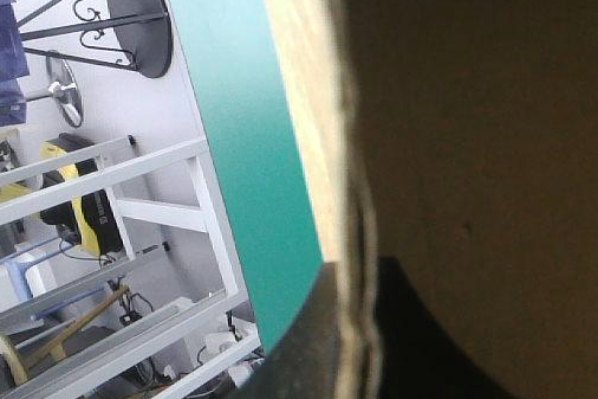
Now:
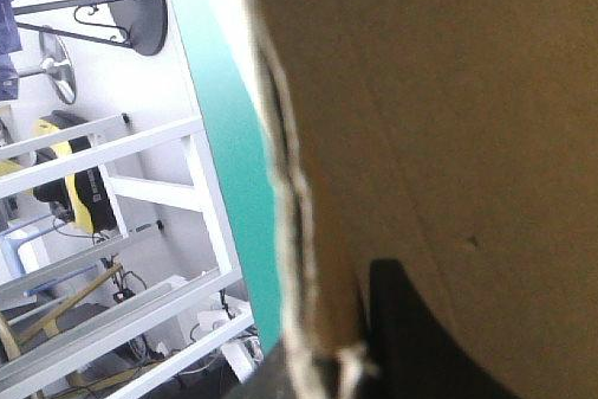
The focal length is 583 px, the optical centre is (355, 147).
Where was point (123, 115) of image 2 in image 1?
[129, 137]
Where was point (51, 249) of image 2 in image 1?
[58, 272]
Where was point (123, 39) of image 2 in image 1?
[129, 62]
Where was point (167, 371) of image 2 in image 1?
[174, 394]
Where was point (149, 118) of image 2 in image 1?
[155, 140]
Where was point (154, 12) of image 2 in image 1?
[159, 35]
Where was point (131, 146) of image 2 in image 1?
[137, 168]
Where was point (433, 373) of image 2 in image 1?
on the gripper
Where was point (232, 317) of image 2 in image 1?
[239, 339]
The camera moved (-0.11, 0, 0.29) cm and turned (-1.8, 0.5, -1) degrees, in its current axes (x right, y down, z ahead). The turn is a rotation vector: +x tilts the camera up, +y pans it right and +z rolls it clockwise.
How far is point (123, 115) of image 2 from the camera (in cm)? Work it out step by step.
Same point in image 1: (129, 137)
Lens distortion: small
Without the rotation = (129, 137) rotated by (1.8, -0.5, 1) degrees = (123, 115)
Shift in x = 123 - 123 = 0 px, too small to triangulate
Estimated depth ≈ 252.5 cm
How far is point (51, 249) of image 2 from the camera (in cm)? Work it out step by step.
Same point in image 1: (58, 272)
Lens distortion: small
Without the rotation = (58, 272) rotated by (1.8, -0.5, 1) degrees = (51, 248)
Shift in y = 248 - 249 = -1 px, too small to triangulate
Estimated depth ≈ 332.6 cm
